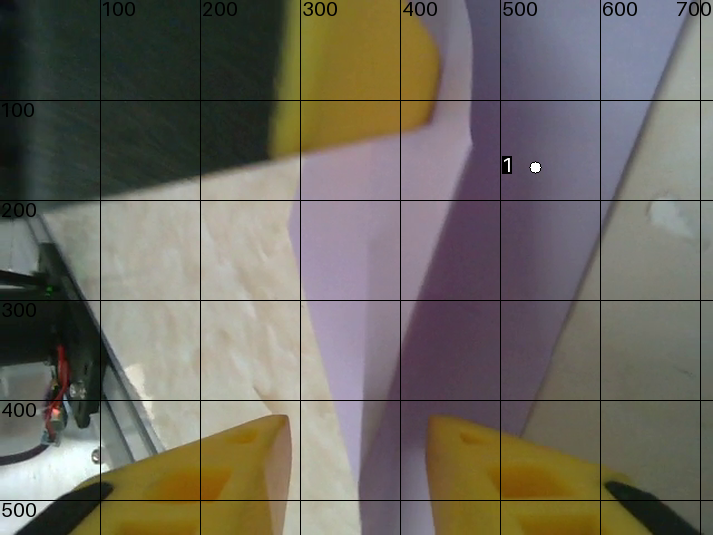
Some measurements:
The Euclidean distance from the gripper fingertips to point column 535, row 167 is 7.0 centimeters.
